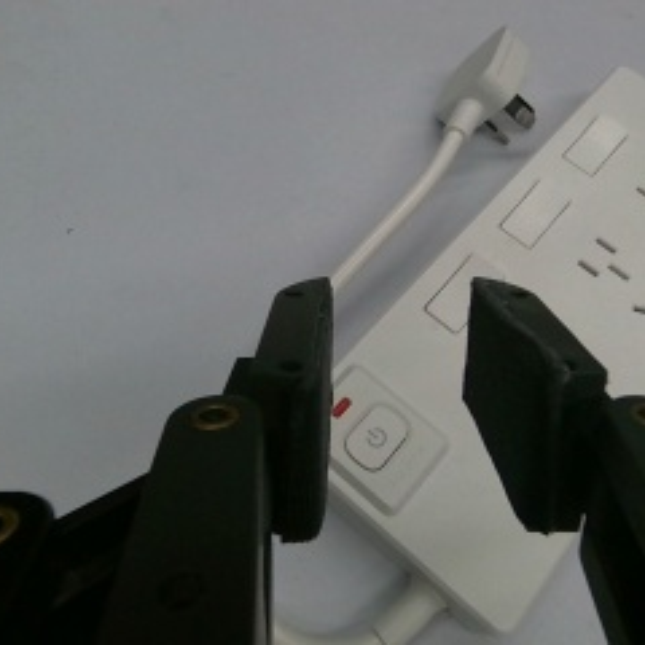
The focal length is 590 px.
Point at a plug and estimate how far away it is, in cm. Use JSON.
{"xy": [479, 98], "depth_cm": 22.9}
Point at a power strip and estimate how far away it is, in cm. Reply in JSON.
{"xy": [622, 227], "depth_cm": 21.2}
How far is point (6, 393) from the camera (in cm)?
19.3
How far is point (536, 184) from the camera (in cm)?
21.5
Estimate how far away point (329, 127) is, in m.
0.252
